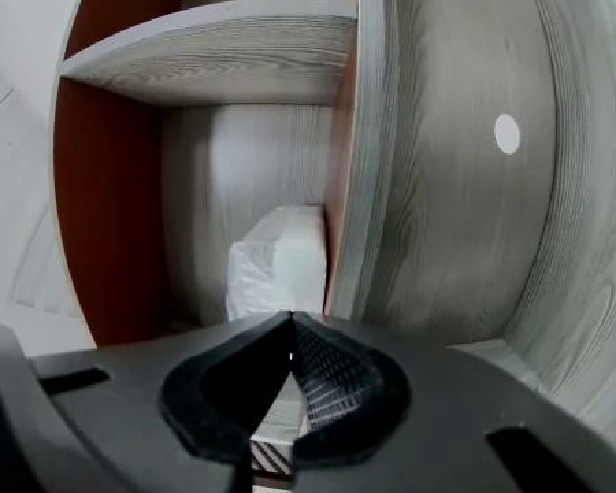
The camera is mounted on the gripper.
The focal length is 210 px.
Q: How far is the spot at column 189, row 39 from me, looking through this camera in mm?
A: It's 64 millimetres away.
Q: Let me check the distance from the spot at column 316, row 37 to the spot at column 121, row 251. Use mm.
A: roughly 247 millimetres
Q: Need the closer of the spot at column 455, row 266 and the spot at column 316, row 37 to the camera.
A: The nearer one is the spot at column 316, row 37.
Q: What's the depth to the spot at column 249, row 211 in mm?
A: Around 222 millimetres.
Q: Given 190 millimetres, is the spot at column 430, row 322 nearer the camera than that?
A: No
Q: quick q: the spot at column 425, row 206 under 400 millimetres from the cam?
A: Yes
Q: I want to know how far the spot at column 121, row 251 is from the camera. Use mm.
A: About 168 millimetres from the camera.
